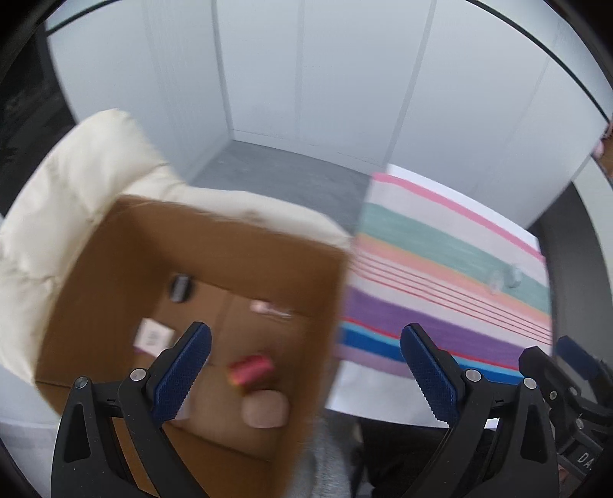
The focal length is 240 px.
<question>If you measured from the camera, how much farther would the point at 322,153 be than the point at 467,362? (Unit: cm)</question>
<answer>By about 84.3cm.</answer>
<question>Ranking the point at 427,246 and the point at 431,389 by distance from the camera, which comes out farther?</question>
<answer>The point at 427,246 is further.</answer>
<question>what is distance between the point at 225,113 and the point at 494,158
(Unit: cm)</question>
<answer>I get 138.7cm.</answer>
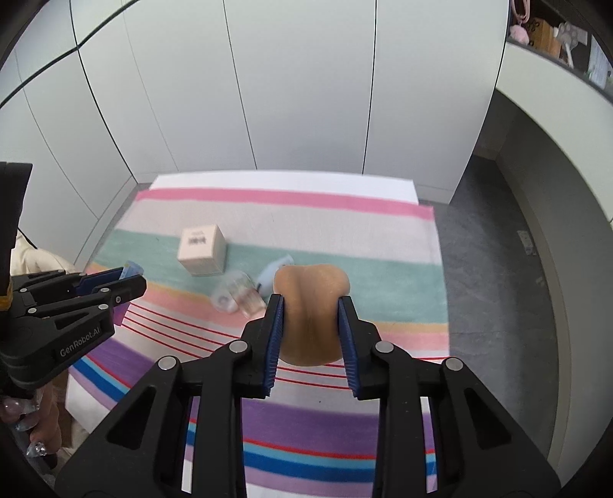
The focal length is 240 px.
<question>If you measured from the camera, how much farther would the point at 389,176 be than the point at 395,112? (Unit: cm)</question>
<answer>By about 24.0cm.</answer>
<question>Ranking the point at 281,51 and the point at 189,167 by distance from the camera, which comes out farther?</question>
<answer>The point at 189,167 is further.</answer>
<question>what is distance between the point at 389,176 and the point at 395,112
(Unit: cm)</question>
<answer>I get 29.7cm.</answer>
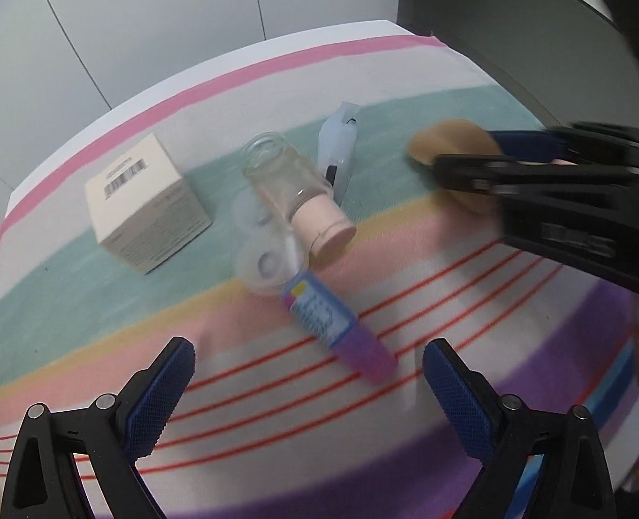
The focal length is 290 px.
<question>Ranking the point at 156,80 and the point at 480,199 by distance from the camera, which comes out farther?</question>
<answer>The point at 156,80 is further.</answer>
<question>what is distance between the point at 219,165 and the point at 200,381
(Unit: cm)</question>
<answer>I get 12.9cm.</answer>
